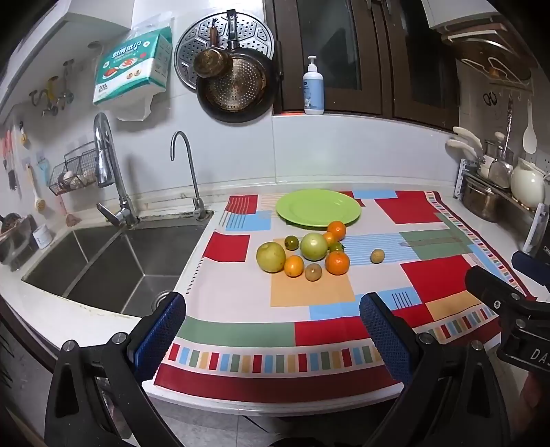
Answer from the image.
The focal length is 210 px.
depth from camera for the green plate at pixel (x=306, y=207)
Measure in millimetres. The green plate at pixel (x=306, y=207) has a depth from the camera of 556 mm.
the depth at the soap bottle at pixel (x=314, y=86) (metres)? The camera sees the soap bottle at pixel (x=314, y=86) at a depth of 0.482 m.
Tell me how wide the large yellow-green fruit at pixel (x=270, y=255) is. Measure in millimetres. The large yellow-green fruit at pixel (x=270, y=255) is approximately 48 mm in width.
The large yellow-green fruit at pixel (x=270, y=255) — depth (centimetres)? The z-distance from the camera to the large yellow-green fruit at pixel (x=270, y=255) is 33.9 cm.
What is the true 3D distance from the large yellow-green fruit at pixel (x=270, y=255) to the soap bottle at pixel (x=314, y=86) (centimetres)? distance from the large yellow-green fruit at pixel (x=270, y=255) to the soap bottle at pixel (x=314, y=86) is roughly 48.8 cm
